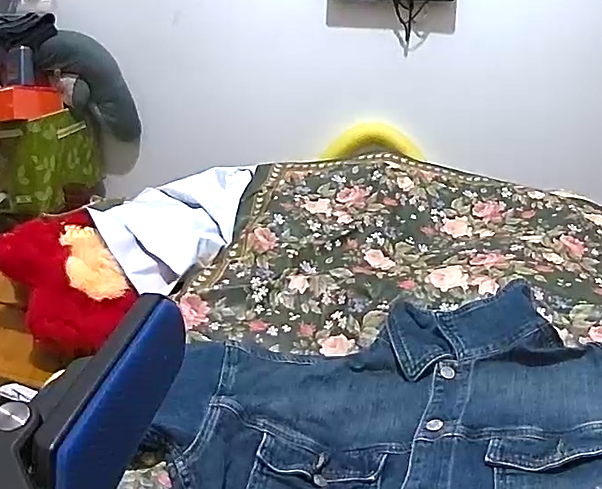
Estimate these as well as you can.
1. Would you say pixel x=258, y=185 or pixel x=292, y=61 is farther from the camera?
Pixel x=292, y=61 is the more distant one.
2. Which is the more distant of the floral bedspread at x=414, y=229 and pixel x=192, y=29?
Pixel x=192, y=29, by depth.
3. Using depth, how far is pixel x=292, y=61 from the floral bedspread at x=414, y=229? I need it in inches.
About 39.6 inches.
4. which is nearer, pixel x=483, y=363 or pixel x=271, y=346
It's pixel x=483, y=363.
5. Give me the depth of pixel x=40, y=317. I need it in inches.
Its depth is about 27.4 inches.
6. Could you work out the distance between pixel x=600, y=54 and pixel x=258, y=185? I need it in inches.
That's roughly 49.8 inches.
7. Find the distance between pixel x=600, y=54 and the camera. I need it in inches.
About 61.3 inches.
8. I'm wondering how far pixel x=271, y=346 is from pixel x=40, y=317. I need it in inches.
12.6 inches or so.
